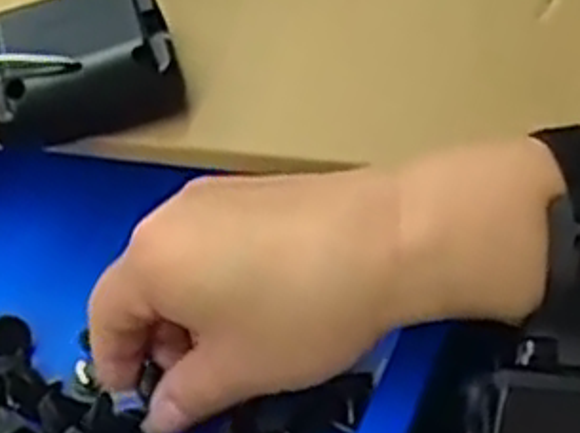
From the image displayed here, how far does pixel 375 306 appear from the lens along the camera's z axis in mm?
303

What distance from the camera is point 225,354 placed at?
1.054 feet

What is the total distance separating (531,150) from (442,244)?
1.60 inches

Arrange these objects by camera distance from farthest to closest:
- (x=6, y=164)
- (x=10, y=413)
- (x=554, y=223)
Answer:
(x=6, y=164) > (x=10, y=413) > (x=554, y=223)

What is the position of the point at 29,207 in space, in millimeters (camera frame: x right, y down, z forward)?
(-104, -4, 441)

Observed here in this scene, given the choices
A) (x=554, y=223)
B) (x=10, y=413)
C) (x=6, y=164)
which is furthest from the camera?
(x=6, y=164)

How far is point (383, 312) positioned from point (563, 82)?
5.61 inches

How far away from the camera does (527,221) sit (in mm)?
297

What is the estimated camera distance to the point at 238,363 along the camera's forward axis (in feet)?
1.050

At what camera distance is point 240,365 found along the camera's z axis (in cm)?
32.0

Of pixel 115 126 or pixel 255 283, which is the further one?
pixel 115 126

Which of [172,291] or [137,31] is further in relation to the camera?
[137,31]

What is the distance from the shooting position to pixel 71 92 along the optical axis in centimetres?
39.2

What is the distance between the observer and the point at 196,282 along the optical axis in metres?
0.313

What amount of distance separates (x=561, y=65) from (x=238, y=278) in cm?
16.8

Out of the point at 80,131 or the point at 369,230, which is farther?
the point at 80,131

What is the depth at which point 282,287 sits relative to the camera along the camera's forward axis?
30.4 cm

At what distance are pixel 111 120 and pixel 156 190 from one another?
0.151 ft

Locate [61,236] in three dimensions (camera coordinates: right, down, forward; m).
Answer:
(-0.092, 0.008, 0.445)

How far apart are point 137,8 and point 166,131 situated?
5.1 centimetres

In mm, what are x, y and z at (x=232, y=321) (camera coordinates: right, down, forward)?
(-16, 30, 312)

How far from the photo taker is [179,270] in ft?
1.035
